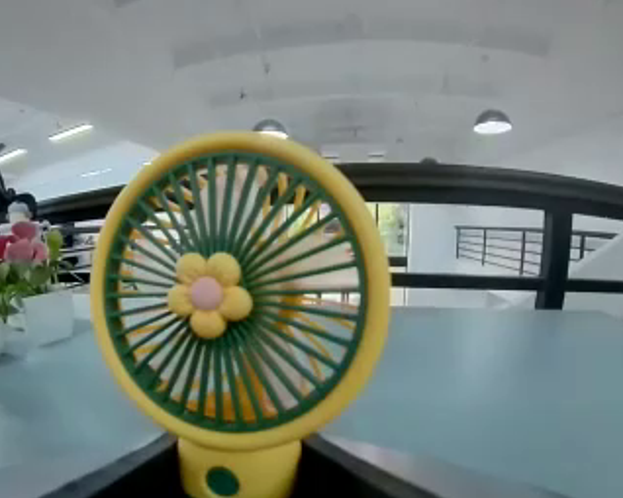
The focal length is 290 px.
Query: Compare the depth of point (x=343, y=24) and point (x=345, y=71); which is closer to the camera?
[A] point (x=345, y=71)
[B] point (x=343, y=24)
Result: [B]
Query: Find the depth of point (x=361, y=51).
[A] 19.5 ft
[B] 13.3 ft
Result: [B]
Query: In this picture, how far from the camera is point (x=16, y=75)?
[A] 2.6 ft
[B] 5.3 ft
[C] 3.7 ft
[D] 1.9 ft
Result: [B]
